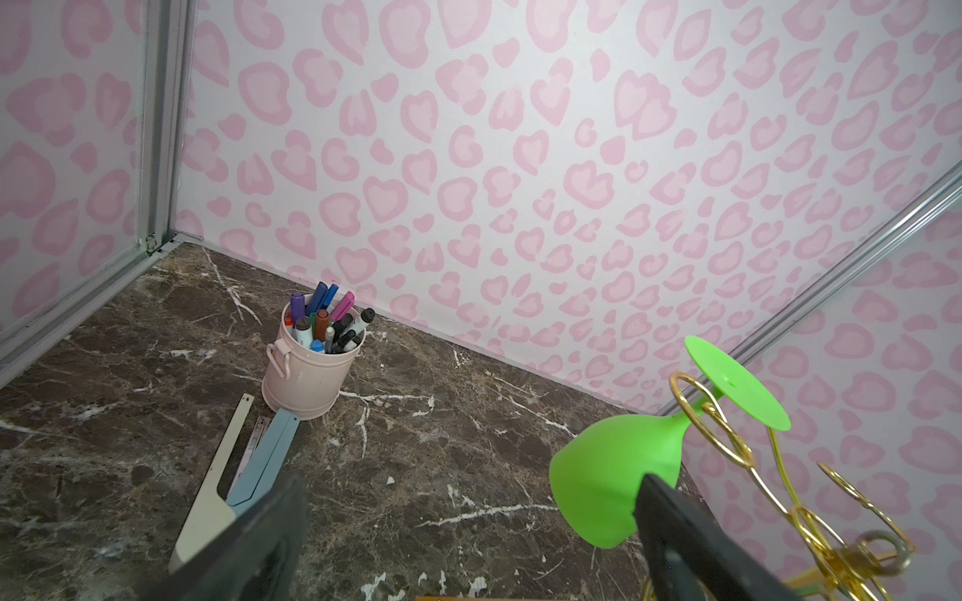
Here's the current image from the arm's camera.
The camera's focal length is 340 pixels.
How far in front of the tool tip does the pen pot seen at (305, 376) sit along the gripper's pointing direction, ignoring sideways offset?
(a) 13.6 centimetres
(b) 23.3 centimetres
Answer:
b
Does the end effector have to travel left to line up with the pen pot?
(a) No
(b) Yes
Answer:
b
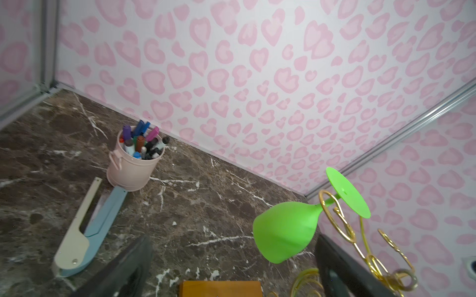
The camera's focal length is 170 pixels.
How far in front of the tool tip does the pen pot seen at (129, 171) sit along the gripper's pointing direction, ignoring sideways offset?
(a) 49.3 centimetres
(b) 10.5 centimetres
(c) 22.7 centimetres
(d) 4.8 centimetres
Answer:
c
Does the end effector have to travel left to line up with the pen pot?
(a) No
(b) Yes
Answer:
b
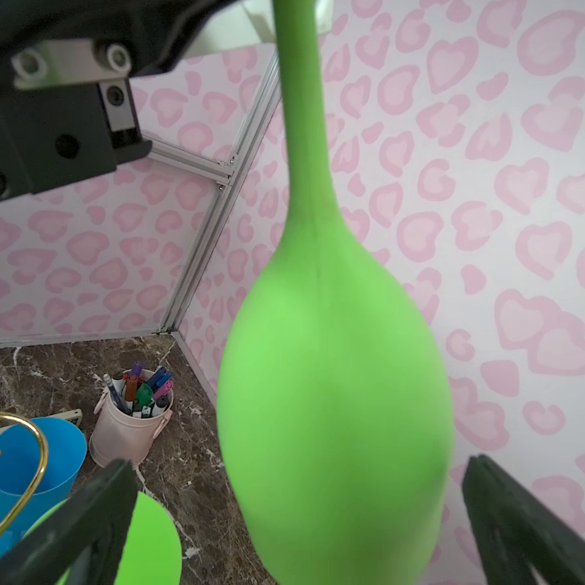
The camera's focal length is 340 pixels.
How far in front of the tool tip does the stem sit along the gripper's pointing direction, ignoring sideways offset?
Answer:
0.9 centimetres
